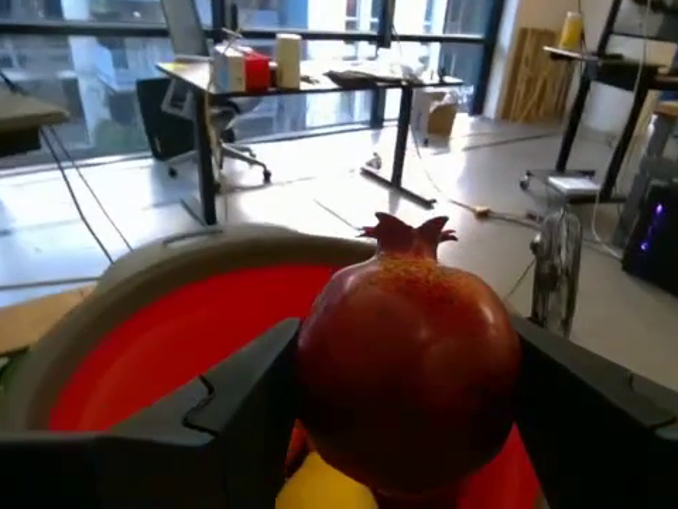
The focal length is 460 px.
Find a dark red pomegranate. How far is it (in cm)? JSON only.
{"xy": [408, 361], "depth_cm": 7.7}
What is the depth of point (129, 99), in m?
3.184
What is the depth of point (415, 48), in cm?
450.2
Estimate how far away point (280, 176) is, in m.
3.230
